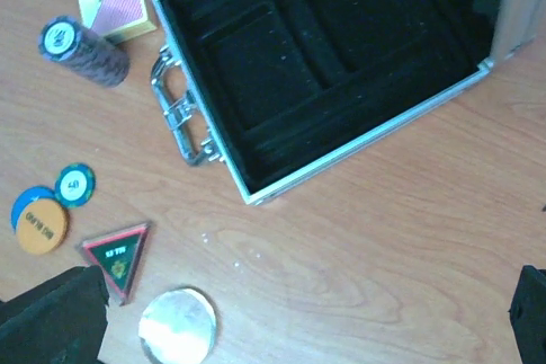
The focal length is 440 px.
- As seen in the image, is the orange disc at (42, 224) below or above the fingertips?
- The orange disc at (42, 224) appears above the fingertips in the image.
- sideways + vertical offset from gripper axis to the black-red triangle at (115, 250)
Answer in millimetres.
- It's 167 mm to the left and 180 mm down in the gripper's frame.
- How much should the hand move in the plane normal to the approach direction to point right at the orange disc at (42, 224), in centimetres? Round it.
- The in-plane displacement from the gripper axis to the orange disc at (42, 224) amounts to 24 cm to the left and 17 cm down.
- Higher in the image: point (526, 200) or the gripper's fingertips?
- Point (526, 200) is higher in the image.
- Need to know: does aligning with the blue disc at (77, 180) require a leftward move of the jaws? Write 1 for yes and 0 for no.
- 1
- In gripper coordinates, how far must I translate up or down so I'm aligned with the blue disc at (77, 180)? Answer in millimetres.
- For the arm to point straight at the blue disc at (77, 180), its up/down shift in the gripper's own frame is 138 mm down.
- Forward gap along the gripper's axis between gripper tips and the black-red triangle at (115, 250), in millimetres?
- 220 mm.
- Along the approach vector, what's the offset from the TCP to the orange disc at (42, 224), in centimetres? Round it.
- Still 24 cm.
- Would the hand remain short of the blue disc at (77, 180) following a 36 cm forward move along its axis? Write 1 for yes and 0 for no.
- 0
